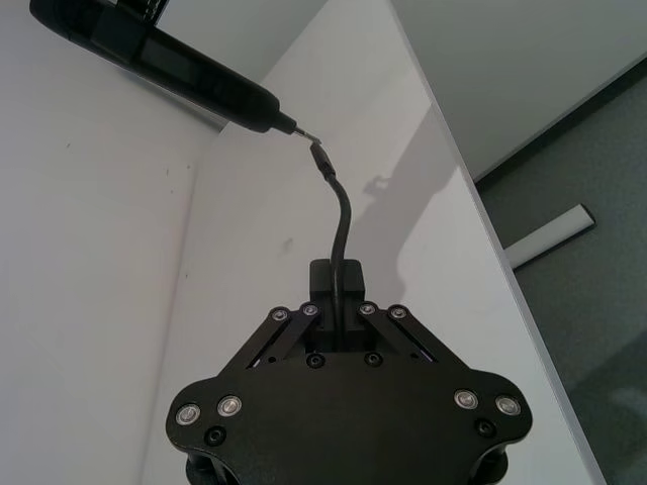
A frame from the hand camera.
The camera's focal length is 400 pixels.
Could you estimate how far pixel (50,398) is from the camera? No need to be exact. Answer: I'd say 51 centimetres.
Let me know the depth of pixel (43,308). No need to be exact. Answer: Somewhere near 58 centimetres.
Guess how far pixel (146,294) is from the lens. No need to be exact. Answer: Roughly 74 centimetres.
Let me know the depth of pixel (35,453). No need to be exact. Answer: 47 centimetres.
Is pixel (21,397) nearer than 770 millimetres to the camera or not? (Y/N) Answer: Y
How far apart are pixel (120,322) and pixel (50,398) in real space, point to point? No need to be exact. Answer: approx 17 centimetres
